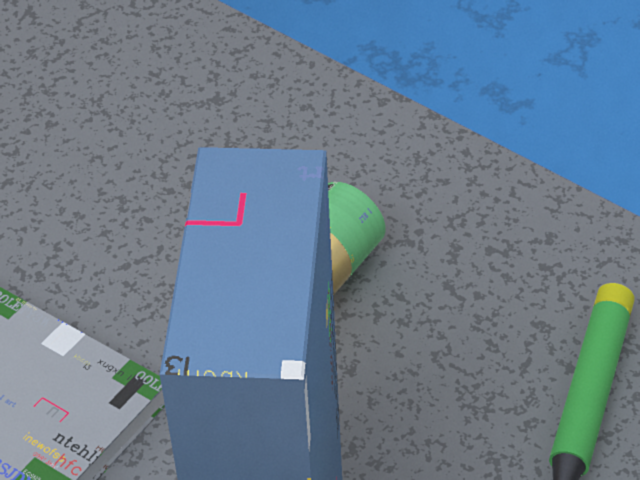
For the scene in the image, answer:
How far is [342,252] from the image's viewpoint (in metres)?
0.692

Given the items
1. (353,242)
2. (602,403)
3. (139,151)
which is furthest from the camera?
(139,151)

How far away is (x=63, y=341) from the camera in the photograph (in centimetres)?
68.3

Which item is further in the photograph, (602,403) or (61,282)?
(61,282)

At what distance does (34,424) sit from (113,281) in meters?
0.086

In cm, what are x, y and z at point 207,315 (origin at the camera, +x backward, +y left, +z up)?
(-47.3, 3.1, -2.1)

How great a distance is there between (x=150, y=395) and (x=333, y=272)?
0.290ft

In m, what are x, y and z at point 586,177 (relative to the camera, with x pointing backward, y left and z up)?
(-1.740, -0.269, 0.063)

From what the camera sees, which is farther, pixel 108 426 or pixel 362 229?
pixel 362 229

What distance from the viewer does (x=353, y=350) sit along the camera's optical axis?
0.690 meters

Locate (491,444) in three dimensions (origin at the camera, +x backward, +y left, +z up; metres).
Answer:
(-0.657, -0.065, -0.078)

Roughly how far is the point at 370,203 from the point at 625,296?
0.109m

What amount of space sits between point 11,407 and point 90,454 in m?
0.040

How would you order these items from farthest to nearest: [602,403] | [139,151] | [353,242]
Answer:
[139,151] → [353,242] → [602,403]

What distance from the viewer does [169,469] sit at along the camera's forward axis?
0.655 metres

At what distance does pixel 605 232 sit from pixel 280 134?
0.502 feet

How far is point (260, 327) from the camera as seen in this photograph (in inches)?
18.46

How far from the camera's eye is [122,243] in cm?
73.5

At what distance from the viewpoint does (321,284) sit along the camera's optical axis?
511 millimetres

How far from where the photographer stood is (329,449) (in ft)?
1.857

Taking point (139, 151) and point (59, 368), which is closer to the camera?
point (59, 368)

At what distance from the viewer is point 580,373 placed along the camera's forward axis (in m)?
0.661

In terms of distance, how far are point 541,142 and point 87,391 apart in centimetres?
116.6
